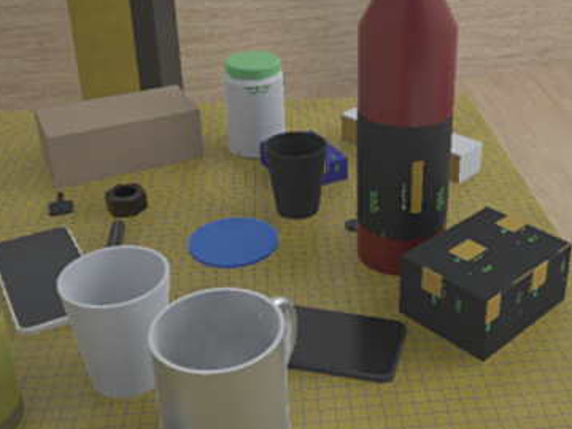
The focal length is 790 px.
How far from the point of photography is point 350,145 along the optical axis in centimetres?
100.6

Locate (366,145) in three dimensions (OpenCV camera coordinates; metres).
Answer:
(0.073, -0.063, 0.707)

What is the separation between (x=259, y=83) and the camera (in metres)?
0.93

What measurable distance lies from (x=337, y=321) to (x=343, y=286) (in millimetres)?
63

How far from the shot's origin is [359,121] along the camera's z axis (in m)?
0.71

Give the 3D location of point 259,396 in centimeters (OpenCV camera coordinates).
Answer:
(-1.6, 11.6, 52.4)

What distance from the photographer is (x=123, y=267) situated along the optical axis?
64.9 centimetres

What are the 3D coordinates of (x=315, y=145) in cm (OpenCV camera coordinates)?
(3.3, -7.6, 85.5)

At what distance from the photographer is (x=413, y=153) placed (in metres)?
0.69

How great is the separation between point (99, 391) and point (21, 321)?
0.381 ft

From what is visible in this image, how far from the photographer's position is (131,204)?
2.831ft

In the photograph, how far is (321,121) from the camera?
3.524 feet

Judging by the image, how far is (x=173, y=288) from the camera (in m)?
0.76

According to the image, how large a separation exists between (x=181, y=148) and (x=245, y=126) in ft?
0.28

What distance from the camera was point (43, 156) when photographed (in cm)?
99.4
